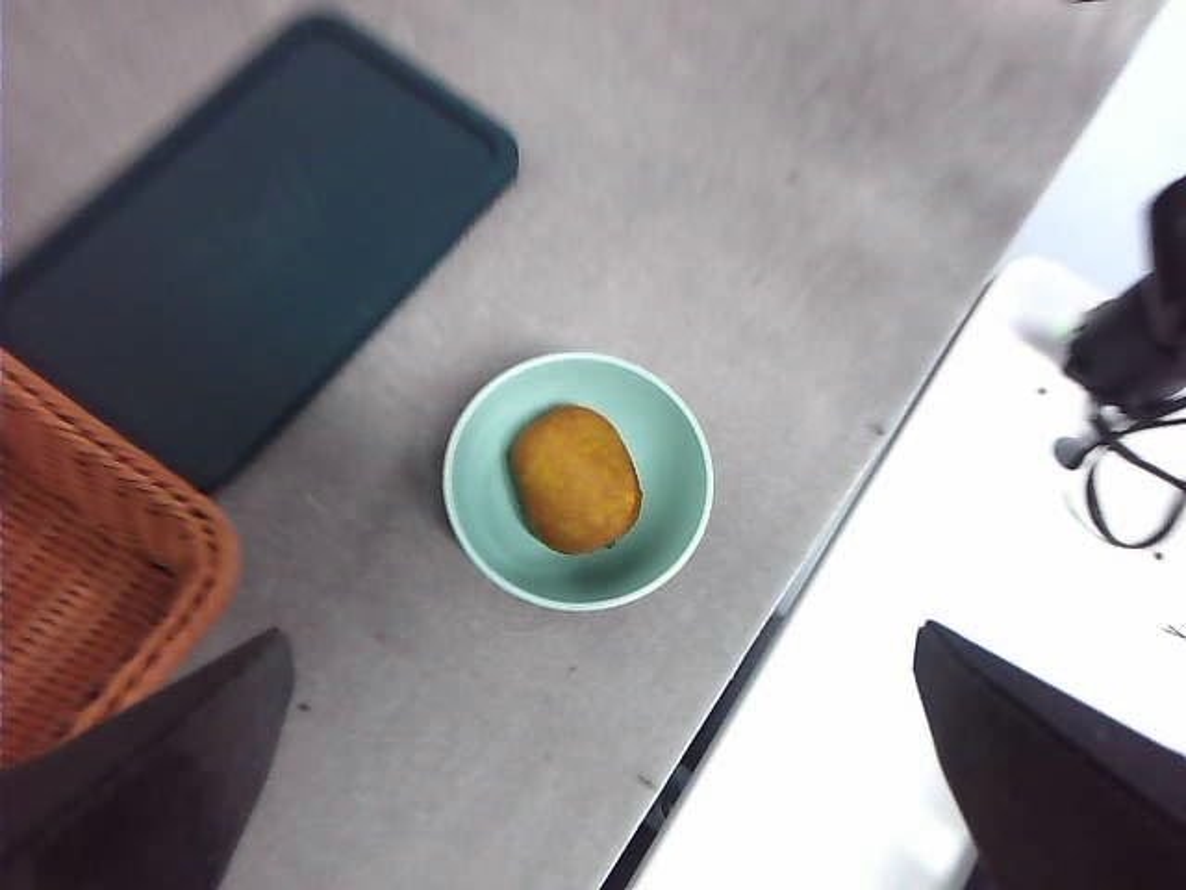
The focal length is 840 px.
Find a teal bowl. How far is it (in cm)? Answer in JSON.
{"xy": [653, 418], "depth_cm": 41.0}
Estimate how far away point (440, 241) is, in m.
0.463
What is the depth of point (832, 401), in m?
0.458
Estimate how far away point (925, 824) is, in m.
0.386
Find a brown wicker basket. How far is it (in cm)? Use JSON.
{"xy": [117, 557], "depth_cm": 38.6}
